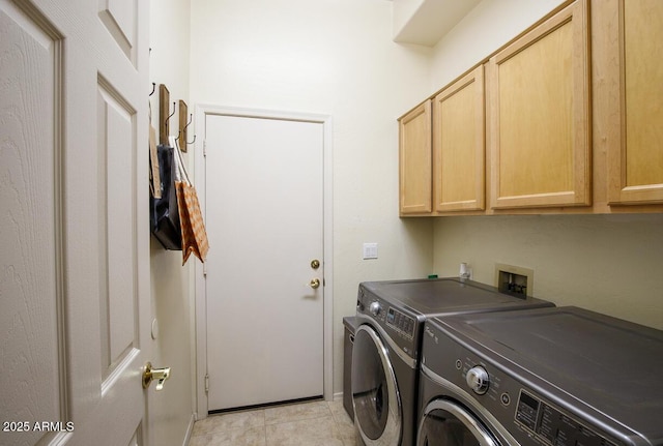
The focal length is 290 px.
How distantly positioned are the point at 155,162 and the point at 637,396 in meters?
1.44

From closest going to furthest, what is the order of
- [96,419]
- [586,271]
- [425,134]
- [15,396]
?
[15,396] < [96,419] < [586,271] < [425,134]

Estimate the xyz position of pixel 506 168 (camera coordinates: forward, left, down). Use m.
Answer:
(1.26, -0.76, -0.24)

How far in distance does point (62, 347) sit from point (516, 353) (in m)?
1.03

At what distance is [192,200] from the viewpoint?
113 cm

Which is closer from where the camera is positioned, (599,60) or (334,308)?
(599,60)

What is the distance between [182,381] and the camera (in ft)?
5.50

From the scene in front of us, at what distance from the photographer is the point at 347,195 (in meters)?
2.20

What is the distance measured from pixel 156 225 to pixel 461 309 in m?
1.23

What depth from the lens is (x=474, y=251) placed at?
6.42ft

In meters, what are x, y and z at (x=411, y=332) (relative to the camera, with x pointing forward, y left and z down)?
(1.16, -0.32, 0.44)

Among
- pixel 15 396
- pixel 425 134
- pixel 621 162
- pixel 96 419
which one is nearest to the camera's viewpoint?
pixel 15 396

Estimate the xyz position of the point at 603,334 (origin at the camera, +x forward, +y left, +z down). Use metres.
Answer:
(0.99, -0.93, 0.38)

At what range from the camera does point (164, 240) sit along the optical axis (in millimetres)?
1100

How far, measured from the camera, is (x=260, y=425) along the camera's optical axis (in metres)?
1.90

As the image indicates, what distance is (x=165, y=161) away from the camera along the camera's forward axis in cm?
109

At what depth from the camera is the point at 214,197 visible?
1.96 meters

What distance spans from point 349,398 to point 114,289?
1757mm

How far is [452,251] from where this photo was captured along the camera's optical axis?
2.17 metres

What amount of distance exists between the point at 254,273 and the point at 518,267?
64.5 inches

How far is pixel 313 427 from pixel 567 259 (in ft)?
5.77

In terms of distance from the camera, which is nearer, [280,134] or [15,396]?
[15,396]

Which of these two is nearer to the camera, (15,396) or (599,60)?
(15,396)
